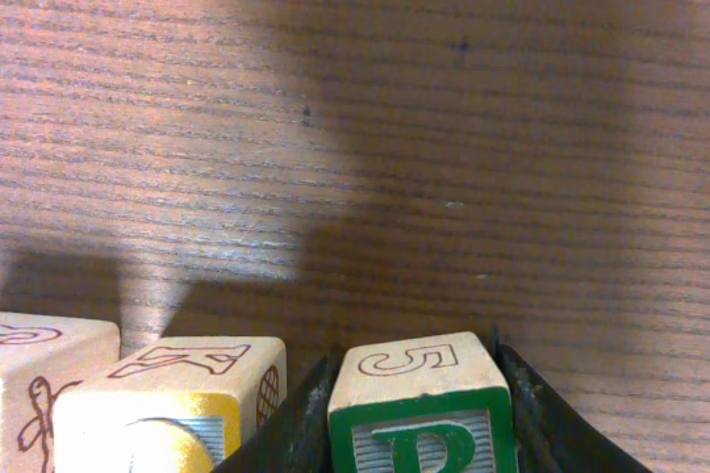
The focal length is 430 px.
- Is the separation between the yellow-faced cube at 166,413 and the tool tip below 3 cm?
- no
